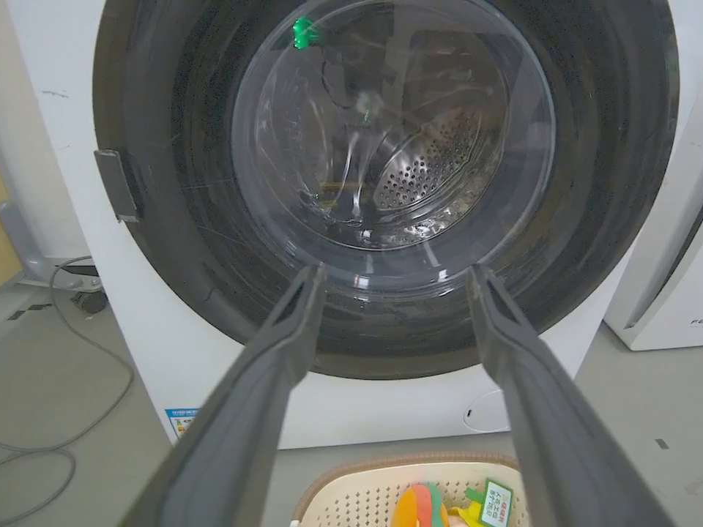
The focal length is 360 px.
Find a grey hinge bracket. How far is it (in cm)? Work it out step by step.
Pixel: (118, 182)
Edges: (105, 149), (128, 222)
Size in pixels = sqrt((128 - 105)^2 + (222 - 149)^2) = 77 px
True size: about 6.1 cm
Distance from the camera = focal length * true size / size in pixels = 360 * 6.1 / 77 = 28.5 cm
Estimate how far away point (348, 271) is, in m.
0.423
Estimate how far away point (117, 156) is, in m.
0.276
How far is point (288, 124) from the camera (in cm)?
34.7
